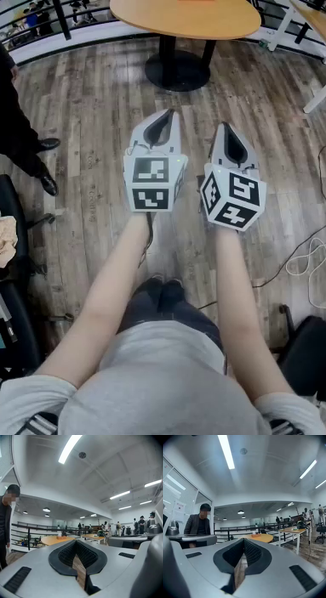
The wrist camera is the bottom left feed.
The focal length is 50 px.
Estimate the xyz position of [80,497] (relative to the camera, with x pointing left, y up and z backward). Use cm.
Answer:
(5.1, 117.9, -278.7)

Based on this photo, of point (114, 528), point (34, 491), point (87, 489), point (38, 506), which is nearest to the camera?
point (34, 491)

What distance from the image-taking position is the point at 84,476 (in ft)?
7.461

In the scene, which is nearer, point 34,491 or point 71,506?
point 34,491

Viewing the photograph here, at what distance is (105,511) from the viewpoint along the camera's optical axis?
4640 millimetres

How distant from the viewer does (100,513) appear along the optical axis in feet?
12.555

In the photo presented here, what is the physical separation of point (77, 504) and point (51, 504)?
3691 millimetres

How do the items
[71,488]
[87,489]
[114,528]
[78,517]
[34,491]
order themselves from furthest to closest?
[78,517] > [114,528] > [87,489] > [71,488] > [34,491]

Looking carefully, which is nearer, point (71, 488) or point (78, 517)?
point (71, 488)

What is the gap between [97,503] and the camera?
3920 mm

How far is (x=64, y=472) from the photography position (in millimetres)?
1887

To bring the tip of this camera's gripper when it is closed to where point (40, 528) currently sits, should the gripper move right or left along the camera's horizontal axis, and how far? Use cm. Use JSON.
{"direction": "left", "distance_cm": 141.3}

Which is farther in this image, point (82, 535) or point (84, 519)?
point (84, 519)

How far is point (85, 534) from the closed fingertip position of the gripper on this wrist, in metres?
2.448

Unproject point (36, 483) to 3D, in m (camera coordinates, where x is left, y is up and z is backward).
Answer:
(1.911, 1.507, -1.320)

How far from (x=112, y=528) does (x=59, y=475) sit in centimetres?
724.3

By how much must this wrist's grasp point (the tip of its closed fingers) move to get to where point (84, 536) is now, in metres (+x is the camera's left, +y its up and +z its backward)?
(-0.162, -0.816, -1.889)

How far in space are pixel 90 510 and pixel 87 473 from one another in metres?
2.177

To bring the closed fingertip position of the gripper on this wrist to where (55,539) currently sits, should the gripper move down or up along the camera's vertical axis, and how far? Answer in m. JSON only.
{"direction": "down", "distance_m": 0.563}

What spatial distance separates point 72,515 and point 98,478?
20.298 ft

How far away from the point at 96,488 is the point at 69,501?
2.224m

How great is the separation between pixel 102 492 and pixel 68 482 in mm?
2551

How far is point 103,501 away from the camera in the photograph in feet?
13.501

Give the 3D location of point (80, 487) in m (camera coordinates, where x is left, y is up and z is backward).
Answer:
(0.016, 2.014, -3.007)

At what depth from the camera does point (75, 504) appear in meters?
2.429

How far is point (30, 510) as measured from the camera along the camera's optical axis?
13.134ft

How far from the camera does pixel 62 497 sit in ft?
6.688
